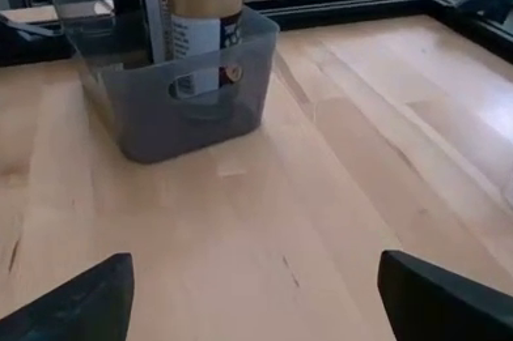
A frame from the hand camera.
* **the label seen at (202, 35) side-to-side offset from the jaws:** left by 2.1 centimeters
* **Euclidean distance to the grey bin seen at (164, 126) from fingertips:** 22.8 centimeters
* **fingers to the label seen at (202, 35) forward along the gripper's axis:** 24.8 centimeters
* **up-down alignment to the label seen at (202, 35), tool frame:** up by 6.1 centimeters
